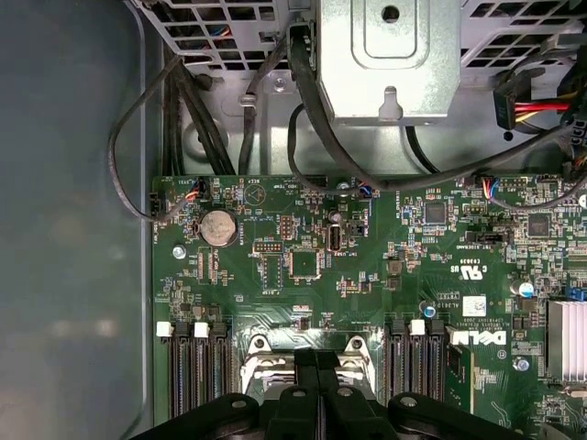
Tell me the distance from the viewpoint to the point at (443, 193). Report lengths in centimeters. 20.5 cm
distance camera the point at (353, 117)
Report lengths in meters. 0.126 m
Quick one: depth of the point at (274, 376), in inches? 7.9 in
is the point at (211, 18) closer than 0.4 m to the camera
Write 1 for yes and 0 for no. 1
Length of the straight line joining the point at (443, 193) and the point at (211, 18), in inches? 5.9 in
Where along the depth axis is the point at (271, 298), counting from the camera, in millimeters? 208 mm
